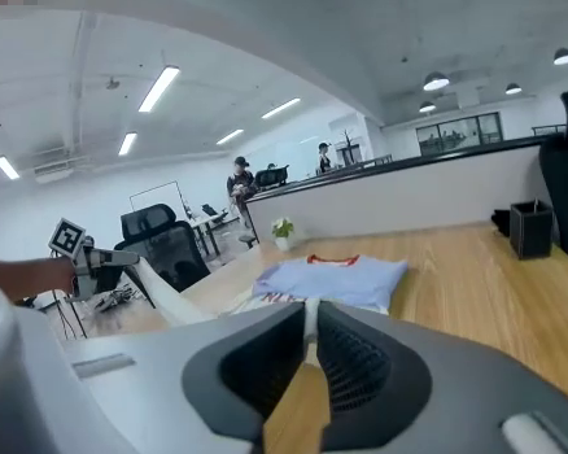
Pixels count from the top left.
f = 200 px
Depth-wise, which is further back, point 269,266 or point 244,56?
point 244,56
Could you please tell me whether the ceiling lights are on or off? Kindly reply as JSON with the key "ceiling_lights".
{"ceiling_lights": "on"}
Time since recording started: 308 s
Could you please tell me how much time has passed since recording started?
308 seconds
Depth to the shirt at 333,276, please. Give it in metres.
about 0.51 metres
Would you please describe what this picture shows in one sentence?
A wide-angle view from a gripper shows a light-coloured shirt lying on a wooden table in a bright office, with a small potted plant, black office chairs and people in the background.
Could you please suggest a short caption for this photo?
Shirt on an office table
